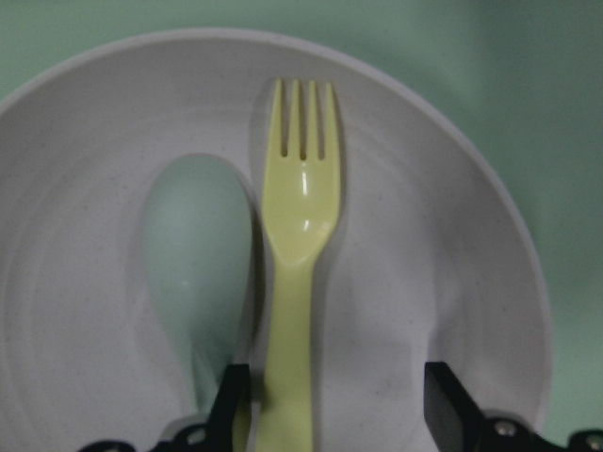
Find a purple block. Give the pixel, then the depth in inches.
Purple block not found

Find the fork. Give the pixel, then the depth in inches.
(300, 246), 5.6 inches

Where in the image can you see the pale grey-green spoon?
(198, 255)

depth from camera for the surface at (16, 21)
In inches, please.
5.6

